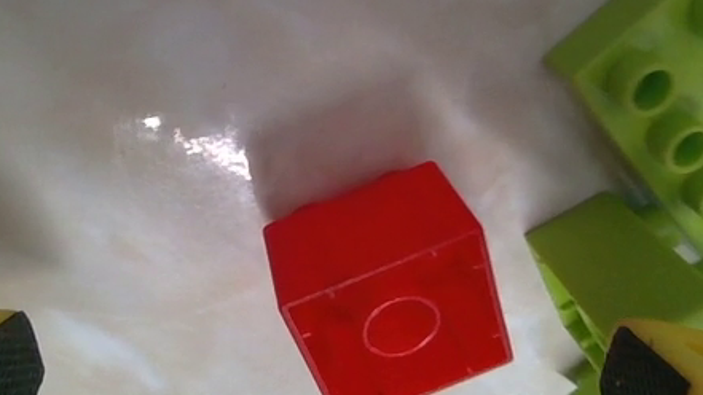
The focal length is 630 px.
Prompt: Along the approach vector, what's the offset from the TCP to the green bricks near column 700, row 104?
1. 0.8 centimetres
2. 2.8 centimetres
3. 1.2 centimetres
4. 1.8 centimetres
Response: 2.

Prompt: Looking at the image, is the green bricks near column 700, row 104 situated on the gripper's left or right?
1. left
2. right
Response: 2.

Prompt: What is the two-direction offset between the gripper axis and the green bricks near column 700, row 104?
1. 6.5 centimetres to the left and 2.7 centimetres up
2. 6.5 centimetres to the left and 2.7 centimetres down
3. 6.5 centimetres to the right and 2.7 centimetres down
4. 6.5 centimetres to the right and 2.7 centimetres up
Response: 4.

